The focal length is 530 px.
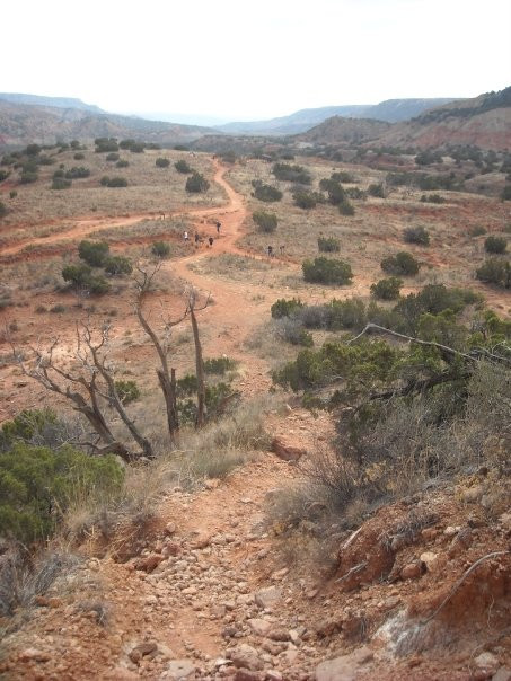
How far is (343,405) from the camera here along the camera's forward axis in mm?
6590

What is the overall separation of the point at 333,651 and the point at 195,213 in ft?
97.4

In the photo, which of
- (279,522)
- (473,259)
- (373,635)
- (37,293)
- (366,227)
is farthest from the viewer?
(366,227)

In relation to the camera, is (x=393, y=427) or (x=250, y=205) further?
(x=250, y=205)

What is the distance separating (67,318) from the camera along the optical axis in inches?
707

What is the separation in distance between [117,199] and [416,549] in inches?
1301

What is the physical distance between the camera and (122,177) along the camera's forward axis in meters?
39.8

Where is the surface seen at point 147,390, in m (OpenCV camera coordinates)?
(-2.61, 1.21, 12.77)

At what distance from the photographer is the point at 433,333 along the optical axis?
7.07 metres

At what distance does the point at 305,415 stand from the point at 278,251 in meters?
18.4

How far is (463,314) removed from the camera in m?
16.4

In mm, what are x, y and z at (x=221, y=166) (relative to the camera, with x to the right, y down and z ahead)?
(-3310, -17045, 51812)

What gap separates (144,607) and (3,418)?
32.0ft

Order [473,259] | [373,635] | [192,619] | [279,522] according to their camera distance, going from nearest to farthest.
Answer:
1. [373,635]
2. [192,619]
3. [279,522]
4. [473,259]

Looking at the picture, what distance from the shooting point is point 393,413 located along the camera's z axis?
16.5 feet

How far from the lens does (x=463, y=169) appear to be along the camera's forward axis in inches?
2160

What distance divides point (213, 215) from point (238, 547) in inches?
1088

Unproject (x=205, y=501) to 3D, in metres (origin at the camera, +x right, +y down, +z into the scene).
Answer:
(-0.48, 1.56, 5.12)

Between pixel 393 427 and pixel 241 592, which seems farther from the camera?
pixel 393 427

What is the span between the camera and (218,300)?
62.7ft

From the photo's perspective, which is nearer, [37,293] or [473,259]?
[37,293]

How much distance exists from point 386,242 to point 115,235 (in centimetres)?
1390

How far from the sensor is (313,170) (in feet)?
160
